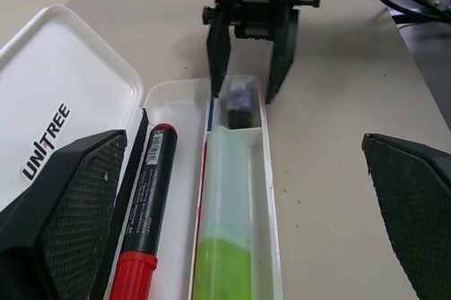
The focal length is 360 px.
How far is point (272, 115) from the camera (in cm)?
25.7
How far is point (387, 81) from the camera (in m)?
0.269
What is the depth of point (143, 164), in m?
0.221
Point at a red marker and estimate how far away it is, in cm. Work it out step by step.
Pixel: (137, 259)
Edge pixels: (127, 226), (159, 233)
Size in the image = sqrt((159 - 127)^2 + (233 - 226)^2) = 33 px
Actual size: about 1.7 cm
Distance from the camera = focal length * actual size / size in the image = 360 * 1.7 / 33 = 18.5 cm
